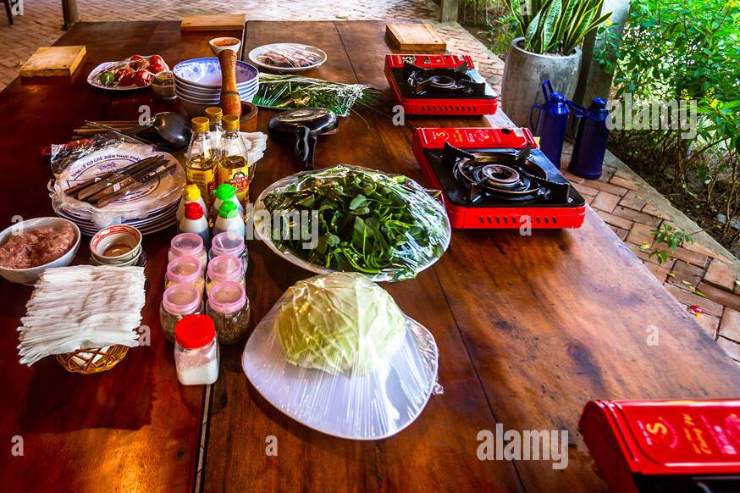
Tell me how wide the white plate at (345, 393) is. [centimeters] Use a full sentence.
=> The real width of the white plate at (345, 393) is roughly 25.8 cm.
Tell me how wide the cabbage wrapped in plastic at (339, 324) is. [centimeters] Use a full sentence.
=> The real width of the cabbage wrapped in plastic at (339, 324) is roughly 18.1 cm.
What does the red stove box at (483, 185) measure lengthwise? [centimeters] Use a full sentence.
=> In real life, the red stove box at (483, 185) is about 36.2 cm long.
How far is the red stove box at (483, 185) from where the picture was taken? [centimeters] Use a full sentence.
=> From the lens, the red stove box at (483, 185) is about 137.3 cm away.
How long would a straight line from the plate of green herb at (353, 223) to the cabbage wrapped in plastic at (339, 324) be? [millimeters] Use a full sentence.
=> In the real scene, the plate of green herb at (353, 223) and the cabbage wrapped in plastic at (339, 324) are separated by 293 mm, point to point.
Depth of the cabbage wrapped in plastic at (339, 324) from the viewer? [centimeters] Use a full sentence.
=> From the lens, the cabbage wrapped in plastic at (339, 324) is about 99.9 cm away.
